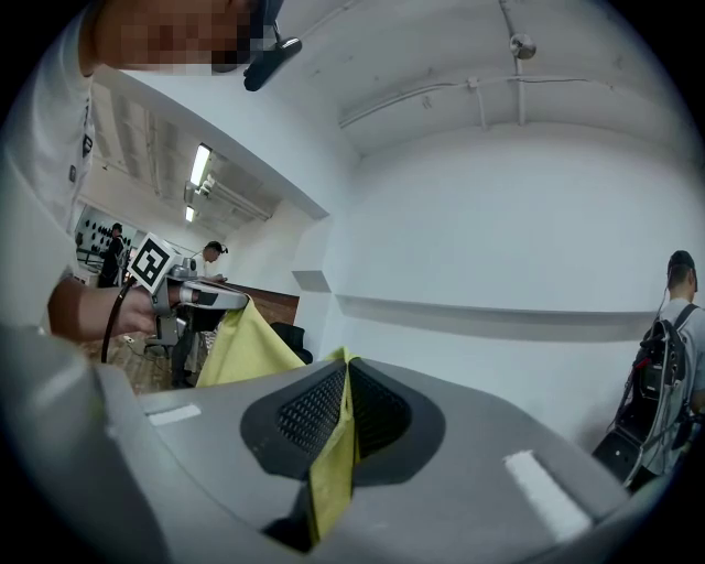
Between the spot at (485,204) and the spot at (260,304), what's closest to the camera?
=> the spot at (485,204)
in the picture how much farther away the spot at (281,262) is than the spot at (418,217)
=> approximately 0.99 meters
Please compare the spot at (348,262) and the spot at (419,243) and say which is nearer to the camera.
=> the spot at (419,243)
